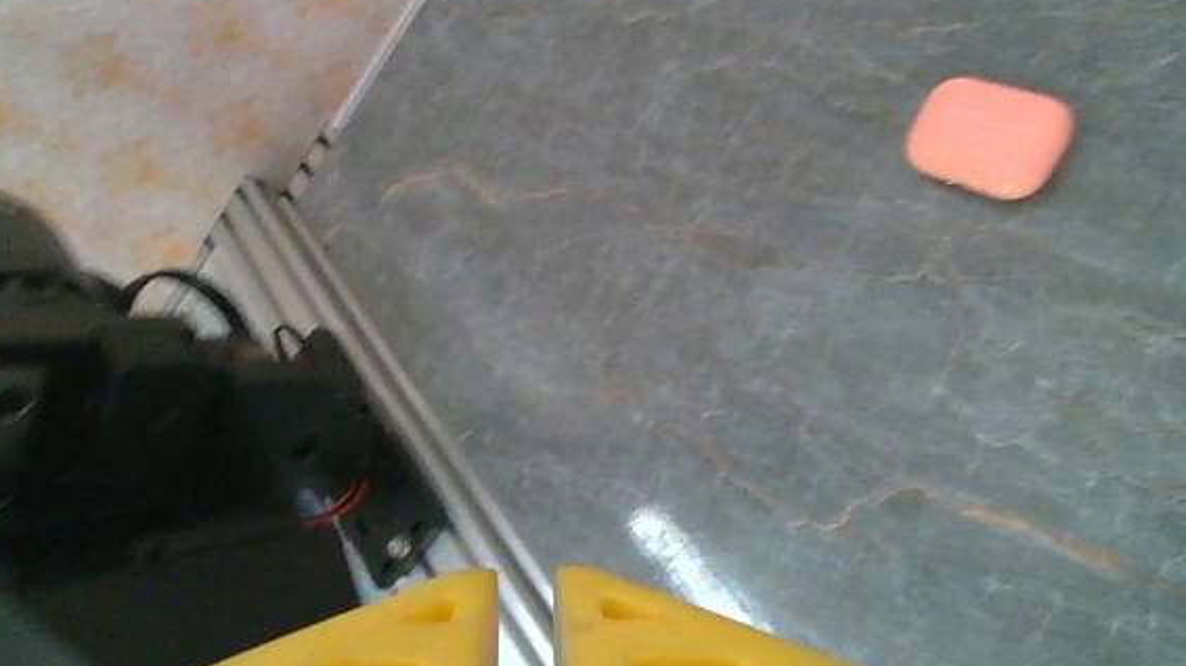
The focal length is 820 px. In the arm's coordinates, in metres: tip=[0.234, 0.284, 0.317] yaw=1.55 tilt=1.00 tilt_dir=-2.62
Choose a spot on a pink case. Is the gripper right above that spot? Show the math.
Pink case: pixel (985, 139)
Where the gripper would land: (1011, 594)
Offset right in the picture ≈ 0.027 m (measured parallel to the ground, though from here the point appears left of the landing spot)
Offset up in the picture ≈ 0.180 m
Picture right, in the arm's axes = (cos(yaw), sin(yaw)) = (cos(1.55), sin(1.55)) = (0.021, 1.000)
Picture up, in the arm's axes = (-sin(yaw), cos(yaw)) = (-1.000, 0.021)
Move = offset right · picture right + offset up · picture up = 0.027 · (0.021, 1.000) + 0.180 · (-1.000, 0.021) = (-0.179, 0.031) m
Goal = tip + move = (0.234, 0.284) + (-0.179, 0.031) = (0.055, 0.315) m
Length of the move = √((-0.179)² + 0.031²) = 0.182 m
Lined up (within 0.02 m)? 0.182 ≥ 0.02, so no
